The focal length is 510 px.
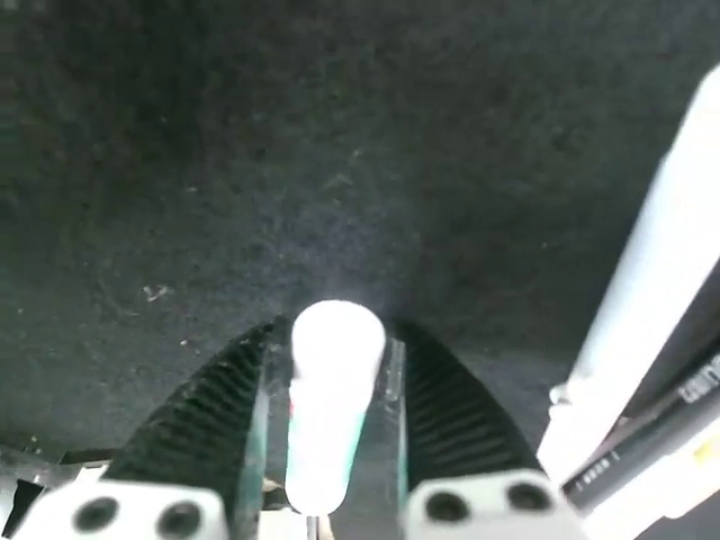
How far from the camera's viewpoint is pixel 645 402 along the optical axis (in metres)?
0.119

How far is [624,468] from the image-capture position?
13.0 cm

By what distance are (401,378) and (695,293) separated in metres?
0.059

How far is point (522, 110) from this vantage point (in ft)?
0.238

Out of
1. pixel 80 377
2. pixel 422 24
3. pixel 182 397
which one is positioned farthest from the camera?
pixel 80 377

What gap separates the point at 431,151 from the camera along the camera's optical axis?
0.261 ft

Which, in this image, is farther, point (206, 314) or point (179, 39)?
point (206, 314)

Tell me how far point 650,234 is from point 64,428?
0.195 metres

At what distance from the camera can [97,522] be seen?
7.4 centimetres

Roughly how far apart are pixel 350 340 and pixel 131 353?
67 millimetres

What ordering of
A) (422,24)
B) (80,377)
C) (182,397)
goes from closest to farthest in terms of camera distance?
(422,24)
(182,397)
(80,377)

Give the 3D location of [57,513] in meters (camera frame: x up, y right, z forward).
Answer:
(-0.036, -0.045, 0.074)

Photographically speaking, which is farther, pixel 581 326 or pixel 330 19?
pixel 581 326

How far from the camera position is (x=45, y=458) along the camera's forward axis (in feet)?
0.680

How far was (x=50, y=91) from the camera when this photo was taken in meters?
0.084

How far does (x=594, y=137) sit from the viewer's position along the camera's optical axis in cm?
7.4

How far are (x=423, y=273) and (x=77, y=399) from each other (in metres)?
0.131

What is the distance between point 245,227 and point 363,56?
42 mm

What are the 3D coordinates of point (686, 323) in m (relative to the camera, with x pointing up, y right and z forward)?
(-0.010, 0.062, 0.098)

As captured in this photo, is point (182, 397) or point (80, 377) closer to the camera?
point (182, 397)

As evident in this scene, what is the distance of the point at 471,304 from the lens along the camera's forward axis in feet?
0.337

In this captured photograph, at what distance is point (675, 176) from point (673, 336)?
0.130 ft

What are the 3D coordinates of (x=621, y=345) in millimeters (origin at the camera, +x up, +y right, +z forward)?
(-16, 53, 105)
